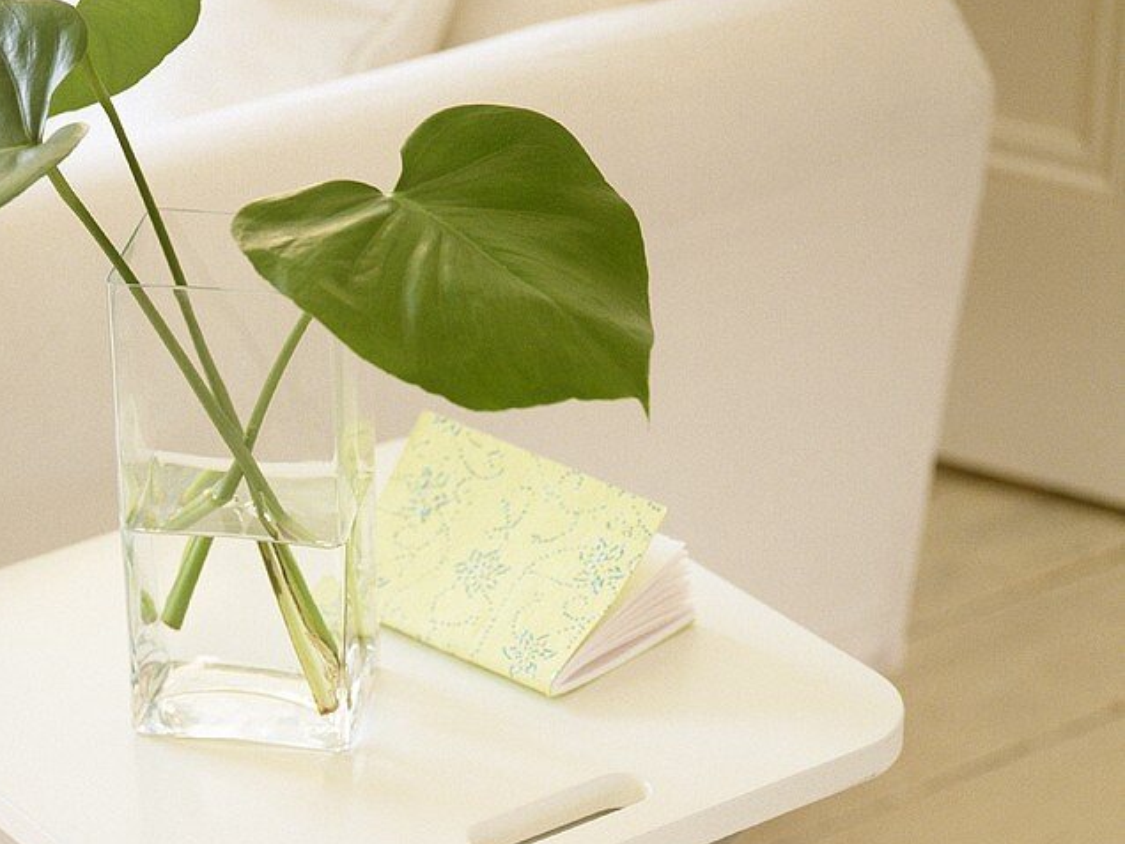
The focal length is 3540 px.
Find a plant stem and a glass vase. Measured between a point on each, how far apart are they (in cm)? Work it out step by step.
Plant stem: pixel (248, 467), depth ≈ 145.2 cm
Glass vase: pixel (241, 502), depth ≈ 148.3 cm
Difference across the image ≈ 1.2 cm
Depth difference = 148.3 - 145.2 = 3.1 cm
Total distance = √(difference across the image² + depth difference²) = √(1.2² + 3.1²) = 3.3 cm
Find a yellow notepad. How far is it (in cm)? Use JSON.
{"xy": [523, 561], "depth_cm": 159.8}
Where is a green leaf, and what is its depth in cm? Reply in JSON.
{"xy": [470, 266], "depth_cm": 134.2}
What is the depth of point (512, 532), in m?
1.62
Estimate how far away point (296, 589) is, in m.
1.49
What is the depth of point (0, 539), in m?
1.81
